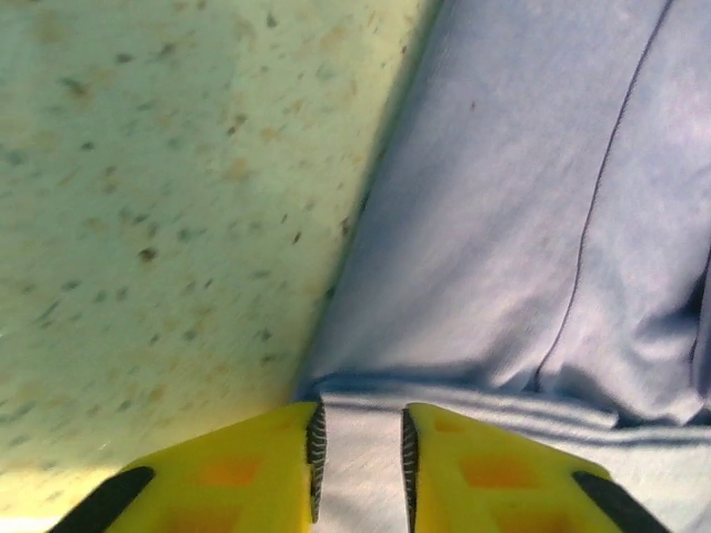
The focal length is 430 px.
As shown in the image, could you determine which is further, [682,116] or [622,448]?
[622,448]

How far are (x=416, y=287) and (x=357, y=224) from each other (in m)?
0.020

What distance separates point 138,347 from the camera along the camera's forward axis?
0.254 feet

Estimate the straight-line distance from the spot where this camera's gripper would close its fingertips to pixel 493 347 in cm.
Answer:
4.4

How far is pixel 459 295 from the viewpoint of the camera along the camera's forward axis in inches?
4.02

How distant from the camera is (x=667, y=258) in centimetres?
13.4

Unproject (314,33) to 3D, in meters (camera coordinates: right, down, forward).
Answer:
(-0.007, -0.038, 0.070)

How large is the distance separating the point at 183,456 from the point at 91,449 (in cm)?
2.8

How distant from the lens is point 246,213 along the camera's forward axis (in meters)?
0.077

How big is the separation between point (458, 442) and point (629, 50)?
0.094m

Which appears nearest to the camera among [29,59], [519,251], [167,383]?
[29,59]

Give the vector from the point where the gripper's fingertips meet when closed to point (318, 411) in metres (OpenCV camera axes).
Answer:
(-0.009, -0.005, -0.006)

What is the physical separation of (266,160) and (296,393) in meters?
0.051

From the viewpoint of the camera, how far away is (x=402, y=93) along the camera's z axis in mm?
80

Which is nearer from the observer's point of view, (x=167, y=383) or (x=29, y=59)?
(x=29, y=59)

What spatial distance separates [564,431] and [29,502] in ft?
0.492

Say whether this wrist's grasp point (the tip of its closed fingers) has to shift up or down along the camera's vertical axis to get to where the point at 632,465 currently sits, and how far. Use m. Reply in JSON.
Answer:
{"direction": "down", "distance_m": 0.051}

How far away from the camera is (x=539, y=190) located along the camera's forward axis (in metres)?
0.100

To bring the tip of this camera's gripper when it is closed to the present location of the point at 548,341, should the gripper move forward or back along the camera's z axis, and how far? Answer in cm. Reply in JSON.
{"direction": "forward", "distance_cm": 3.1}

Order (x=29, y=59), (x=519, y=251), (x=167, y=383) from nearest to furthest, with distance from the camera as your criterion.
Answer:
(x=29, y=59), (x=167, y=383), (x=519, y=251)

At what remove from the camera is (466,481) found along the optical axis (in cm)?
6.0

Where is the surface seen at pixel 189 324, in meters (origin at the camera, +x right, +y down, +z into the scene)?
(-0.031, 0.011, 0.080)

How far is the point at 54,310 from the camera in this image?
70 millimetres

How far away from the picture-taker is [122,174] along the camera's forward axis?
66mm

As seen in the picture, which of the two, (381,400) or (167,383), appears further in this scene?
(381,400)

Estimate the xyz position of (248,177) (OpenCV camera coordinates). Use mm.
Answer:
(-18, -15, 74)
